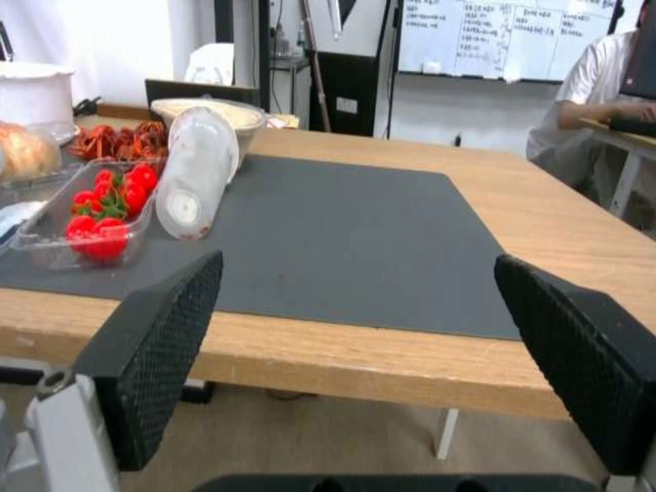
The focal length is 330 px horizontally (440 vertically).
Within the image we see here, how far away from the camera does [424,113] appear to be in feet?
9.25

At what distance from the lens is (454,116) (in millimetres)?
2817

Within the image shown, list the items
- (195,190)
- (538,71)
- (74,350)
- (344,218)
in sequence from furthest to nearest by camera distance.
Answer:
(538,71) > (344,218) > (195,190) > (74,350)

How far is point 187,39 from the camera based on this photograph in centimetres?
84.3

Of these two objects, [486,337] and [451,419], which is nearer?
[486,337]

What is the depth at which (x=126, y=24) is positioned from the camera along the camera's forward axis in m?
0.73

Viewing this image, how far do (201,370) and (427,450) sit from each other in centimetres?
102.5

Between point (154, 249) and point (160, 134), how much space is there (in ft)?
0.93

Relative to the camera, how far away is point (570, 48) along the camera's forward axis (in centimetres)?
237.5

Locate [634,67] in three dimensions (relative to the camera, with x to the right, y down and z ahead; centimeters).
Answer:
(99.3, -44.2, 107.1)

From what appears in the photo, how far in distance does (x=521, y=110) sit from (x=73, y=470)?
3308mm

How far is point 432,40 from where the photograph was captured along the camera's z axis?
2.37 m

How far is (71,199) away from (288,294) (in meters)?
0.26

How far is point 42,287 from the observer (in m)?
0.27

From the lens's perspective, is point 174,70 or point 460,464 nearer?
point 174,70

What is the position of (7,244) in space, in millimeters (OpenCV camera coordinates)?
(-265, -2, 269)

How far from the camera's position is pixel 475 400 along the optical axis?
22.4 centimetres

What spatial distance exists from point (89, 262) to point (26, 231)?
51 mm

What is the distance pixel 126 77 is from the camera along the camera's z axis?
77.5cm

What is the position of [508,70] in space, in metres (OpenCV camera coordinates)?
(1.323, -0.982, 2.428)

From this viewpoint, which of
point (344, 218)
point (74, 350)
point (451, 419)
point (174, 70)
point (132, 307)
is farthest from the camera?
point (451, 419)

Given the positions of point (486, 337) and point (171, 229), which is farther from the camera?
point (171, 229)

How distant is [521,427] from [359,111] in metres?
2.11
